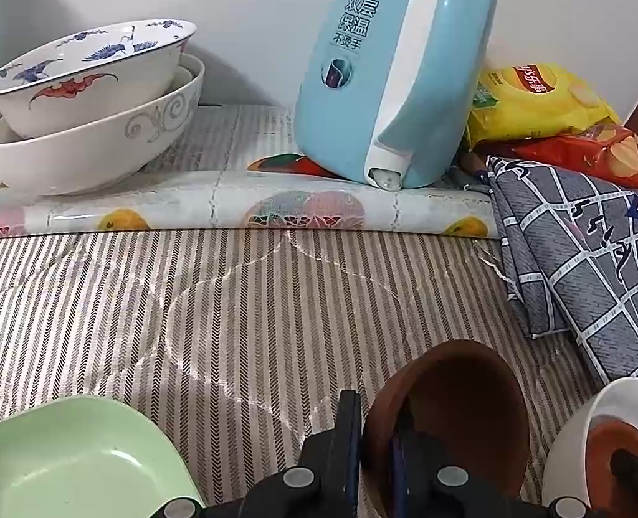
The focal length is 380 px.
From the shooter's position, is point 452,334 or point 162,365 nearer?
point 162,365

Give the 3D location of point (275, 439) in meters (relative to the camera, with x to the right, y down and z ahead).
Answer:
(-0.024, 0.089, 0.175)

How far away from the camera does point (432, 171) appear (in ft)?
0.985

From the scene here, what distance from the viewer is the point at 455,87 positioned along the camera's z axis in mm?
184

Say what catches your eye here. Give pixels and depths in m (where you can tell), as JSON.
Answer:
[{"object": "folded grey cloth", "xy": [602, 259]}, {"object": "green square plate", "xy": [48, 495]}, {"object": "blue kettle box", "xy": [397, 60], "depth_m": 0.225}, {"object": "dark brown bowl", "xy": [459, 421], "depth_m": 0.126}]

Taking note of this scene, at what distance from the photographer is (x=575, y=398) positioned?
0.692ft

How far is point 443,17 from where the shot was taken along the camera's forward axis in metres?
0.166

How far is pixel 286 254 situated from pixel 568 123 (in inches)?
11.96

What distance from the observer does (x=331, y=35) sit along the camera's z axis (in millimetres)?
249

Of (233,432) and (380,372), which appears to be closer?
(233,432)

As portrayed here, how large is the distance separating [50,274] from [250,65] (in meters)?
0.279

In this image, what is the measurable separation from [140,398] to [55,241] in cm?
14.3

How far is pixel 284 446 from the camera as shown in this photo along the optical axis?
6.81 inches

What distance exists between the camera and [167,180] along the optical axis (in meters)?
0.265

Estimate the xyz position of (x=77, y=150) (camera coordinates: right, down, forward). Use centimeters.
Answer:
(-15.1, -7.1, 19.7)

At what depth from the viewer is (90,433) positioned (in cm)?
13.5

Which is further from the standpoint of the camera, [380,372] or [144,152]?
[144,152]

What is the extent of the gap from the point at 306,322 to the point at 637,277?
29.0cm
